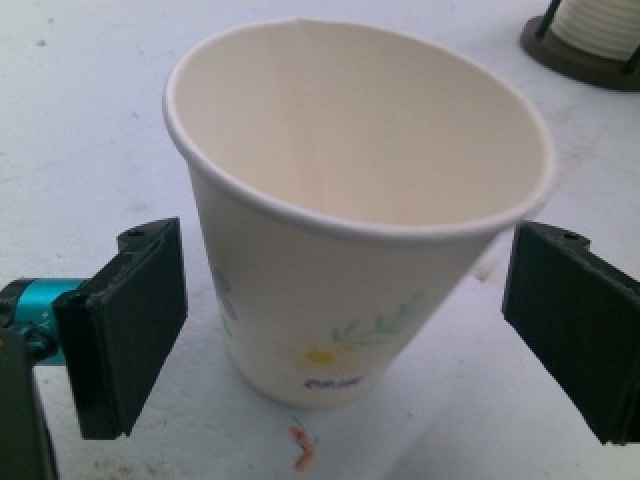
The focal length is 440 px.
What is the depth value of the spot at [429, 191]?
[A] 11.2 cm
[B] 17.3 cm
A
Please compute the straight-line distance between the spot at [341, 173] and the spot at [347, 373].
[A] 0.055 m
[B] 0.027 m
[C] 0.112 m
A
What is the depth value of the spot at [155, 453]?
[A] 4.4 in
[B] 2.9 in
A
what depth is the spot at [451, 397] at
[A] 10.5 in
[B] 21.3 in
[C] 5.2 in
C
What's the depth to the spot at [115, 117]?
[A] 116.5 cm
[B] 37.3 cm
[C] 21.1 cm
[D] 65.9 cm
C
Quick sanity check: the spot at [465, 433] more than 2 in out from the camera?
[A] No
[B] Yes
B
